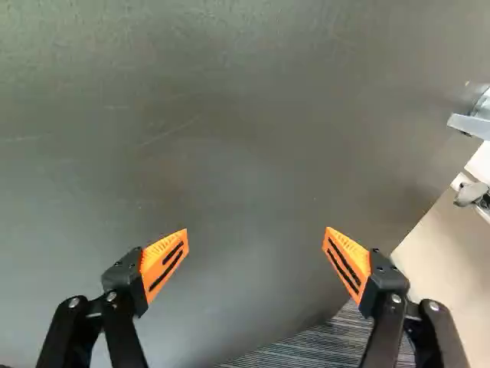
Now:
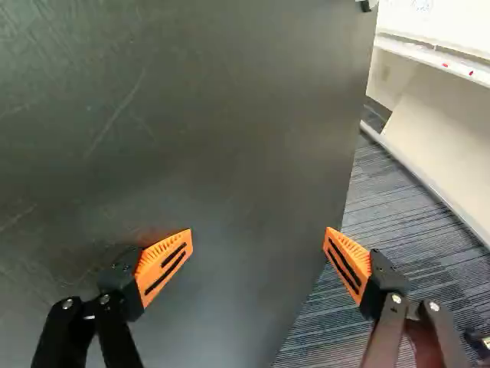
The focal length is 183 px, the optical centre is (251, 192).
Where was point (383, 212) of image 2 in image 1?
hidden
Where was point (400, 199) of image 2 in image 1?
hidden
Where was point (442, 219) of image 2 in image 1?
hidden
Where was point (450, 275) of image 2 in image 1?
hidden
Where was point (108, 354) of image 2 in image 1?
on the gripper
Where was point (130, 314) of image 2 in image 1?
on the gripper
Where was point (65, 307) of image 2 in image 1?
on the gripper
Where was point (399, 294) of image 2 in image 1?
on the gripper
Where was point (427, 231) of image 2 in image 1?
hidden
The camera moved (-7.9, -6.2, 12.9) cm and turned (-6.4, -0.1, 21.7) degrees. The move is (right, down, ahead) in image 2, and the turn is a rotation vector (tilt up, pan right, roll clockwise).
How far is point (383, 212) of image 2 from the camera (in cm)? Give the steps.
Match in image 1: hidden, so can't triangulate
Estimated depth ≈ 106.5 cm
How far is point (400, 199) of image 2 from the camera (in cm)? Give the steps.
Match in image 1: hidden, so can't triangulate
Estimated depth ≈ 109.0 cm
